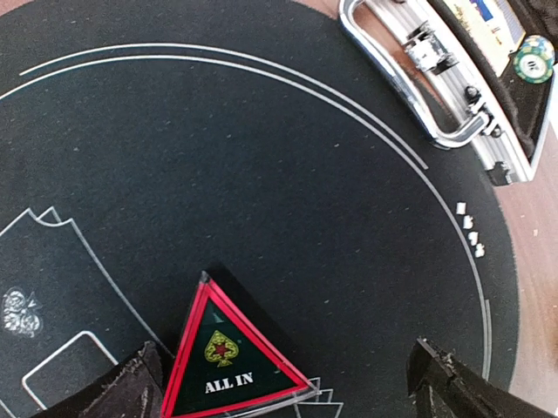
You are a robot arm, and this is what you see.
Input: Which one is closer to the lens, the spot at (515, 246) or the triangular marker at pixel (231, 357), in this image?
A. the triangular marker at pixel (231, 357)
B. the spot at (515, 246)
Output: A.
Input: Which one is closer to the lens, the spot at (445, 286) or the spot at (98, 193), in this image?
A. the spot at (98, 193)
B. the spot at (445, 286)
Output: A.
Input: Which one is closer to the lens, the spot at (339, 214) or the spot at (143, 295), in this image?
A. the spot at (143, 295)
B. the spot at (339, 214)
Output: A.
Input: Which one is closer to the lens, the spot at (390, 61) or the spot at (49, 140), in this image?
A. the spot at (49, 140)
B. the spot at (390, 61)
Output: A.
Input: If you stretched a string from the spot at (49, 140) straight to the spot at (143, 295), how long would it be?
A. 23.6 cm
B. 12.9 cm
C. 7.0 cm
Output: C.
